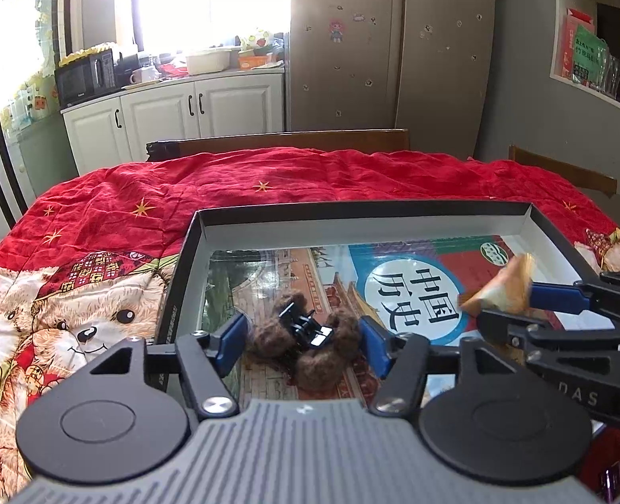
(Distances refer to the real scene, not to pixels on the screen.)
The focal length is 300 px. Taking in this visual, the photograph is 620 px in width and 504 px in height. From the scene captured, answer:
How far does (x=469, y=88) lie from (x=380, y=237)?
1.293m

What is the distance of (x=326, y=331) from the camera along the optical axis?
0.143 metres

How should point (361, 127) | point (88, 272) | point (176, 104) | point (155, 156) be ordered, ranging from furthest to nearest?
point (176, 104)
point (361, 127)
point (155, 156)
point (88, 272)

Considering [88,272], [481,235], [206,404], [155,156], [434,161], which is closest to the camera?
[206,404]

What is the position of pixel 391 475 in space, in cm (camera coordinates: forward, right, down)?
(3.9, 1.4, 3.9)

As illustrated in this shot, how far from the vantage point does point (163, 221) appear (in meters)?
0.266

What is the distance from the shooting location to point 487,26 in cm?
85.9

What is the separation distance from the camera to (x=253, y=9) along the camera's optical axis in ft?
4.445

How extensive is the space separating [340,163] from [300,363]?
282 mm

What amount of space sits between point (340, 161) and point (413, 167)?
0.099 meters

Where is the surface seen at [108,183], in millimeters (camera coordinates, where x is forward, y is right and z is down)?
(331, -277, -94)

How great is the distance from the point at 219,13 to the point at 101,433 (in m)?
2.087

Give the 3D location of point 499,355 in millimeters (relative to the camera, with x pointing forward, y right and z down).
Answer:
(77, 61, 34)

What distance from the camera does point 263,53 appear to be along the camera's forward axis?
1343 mm

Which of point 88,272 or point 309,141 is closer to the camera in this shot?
point 88,272

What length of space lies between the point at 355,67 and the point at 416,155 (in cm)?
84.8

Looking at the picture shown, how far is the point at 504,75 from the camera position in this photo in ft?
3.206

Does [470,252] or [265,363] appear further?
[470,252]

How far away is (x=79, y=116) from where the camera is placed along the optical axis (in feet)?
3.978

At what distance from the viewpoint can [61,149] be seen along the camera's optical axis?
1347mm

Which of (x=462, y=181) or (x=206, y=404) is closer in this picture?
(x=206, y=404)

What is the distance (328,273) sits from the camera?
21.2 cm

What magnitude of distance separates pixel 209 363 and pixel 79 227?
0.959ft
